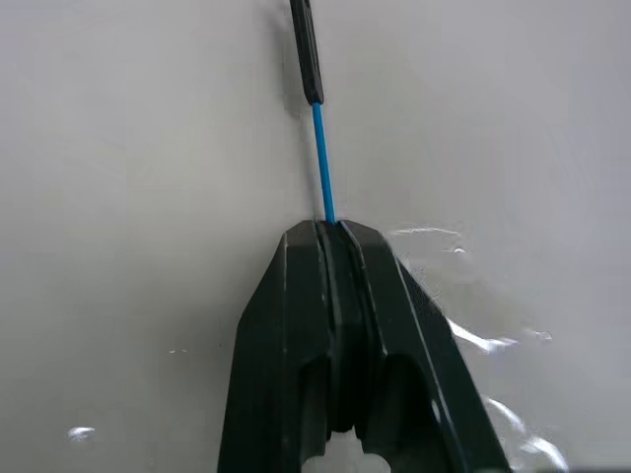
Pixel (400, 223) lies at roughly 10.0 centimeters from the camera.
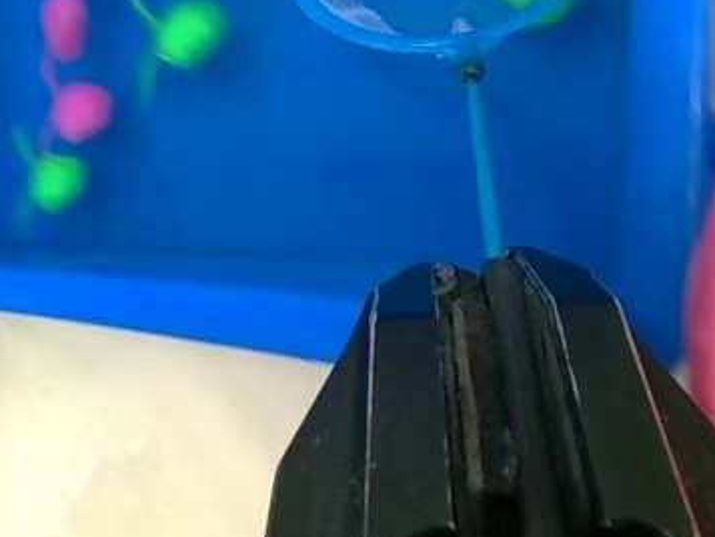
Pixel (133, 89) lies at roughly 24.8 centimeters from the camera.
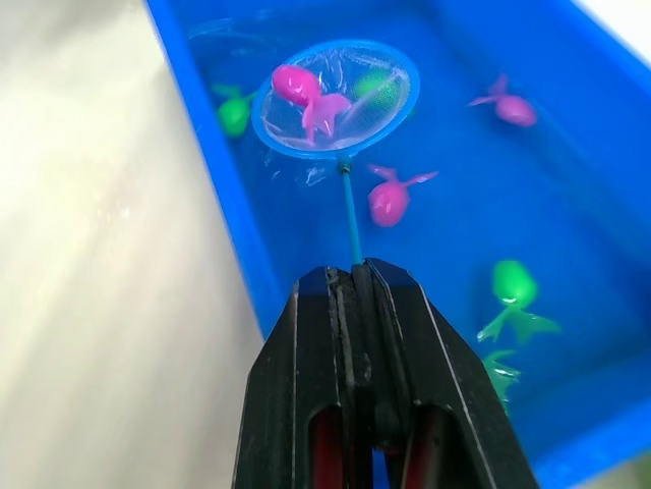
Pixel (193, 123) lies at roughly 17.1 centimeters from the camera.
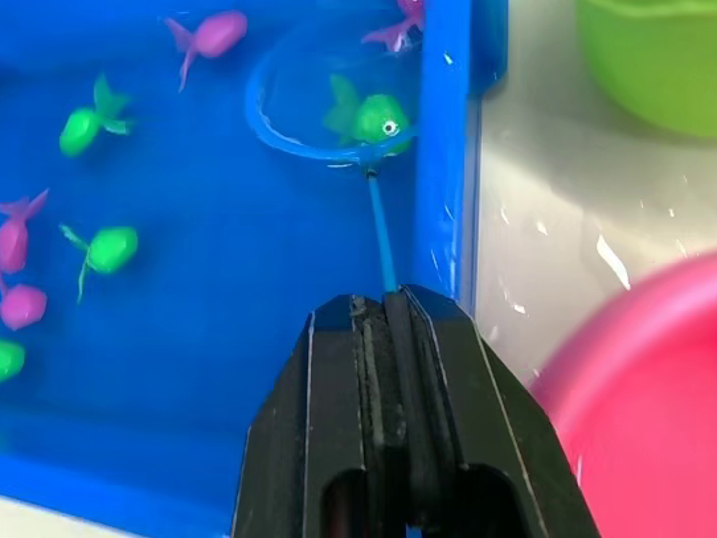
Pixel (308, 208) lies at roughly 18.9 centimeters from the camera.
